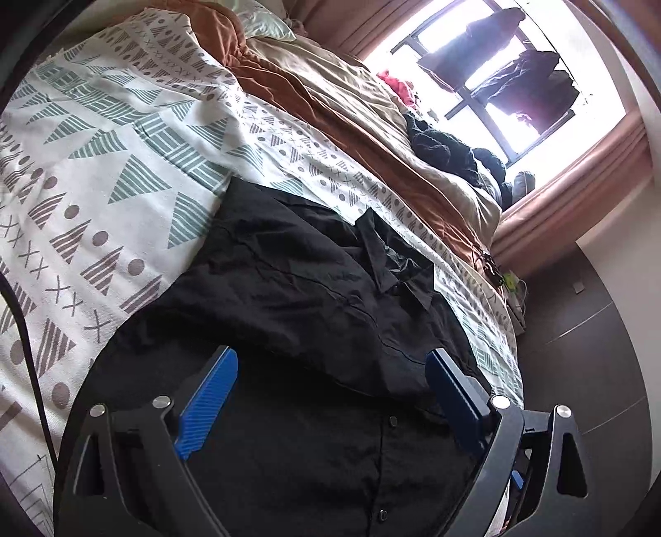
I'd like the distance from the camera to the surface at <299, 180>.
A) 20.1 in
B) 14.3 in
B
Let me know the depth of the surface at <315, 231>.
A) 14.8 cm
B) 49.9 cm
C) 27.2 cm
C
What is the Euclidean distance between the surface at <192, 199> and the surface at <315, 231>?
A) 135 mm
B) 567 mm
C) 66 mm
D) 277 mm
A
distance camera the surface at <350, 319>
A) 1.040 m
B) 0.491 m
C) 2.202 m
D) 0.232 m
D
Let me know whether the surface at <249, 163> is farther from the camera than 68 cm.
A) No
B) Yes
A
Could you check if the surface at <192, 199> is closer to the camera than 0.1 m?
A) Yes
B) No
B
